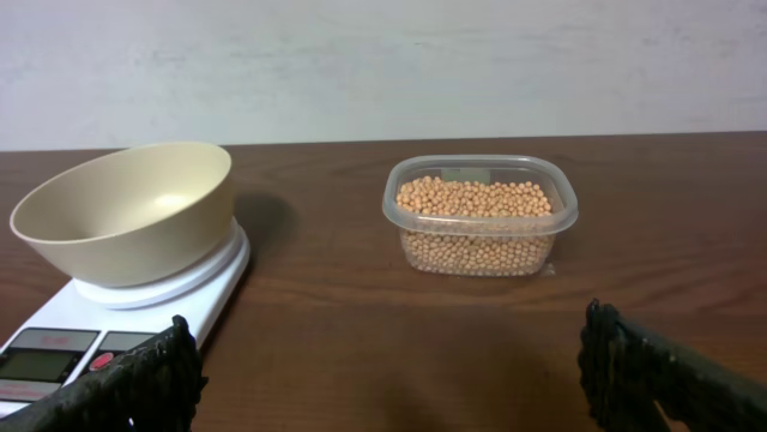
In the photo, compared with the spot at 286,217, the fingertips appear lower.
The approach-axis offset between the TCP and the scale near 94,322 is 17.0 cm.
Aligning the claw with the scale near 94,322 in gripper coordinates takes 22.9 cm left and 13.5 cm down.
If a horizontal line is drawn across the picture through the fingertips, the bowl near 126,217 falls above it.
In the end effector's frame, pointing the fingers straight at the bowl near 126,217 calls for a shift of 25.7 cm left and 9.4 cm down.
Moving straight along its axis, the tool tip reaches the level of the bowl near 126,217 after 27.8 cm.
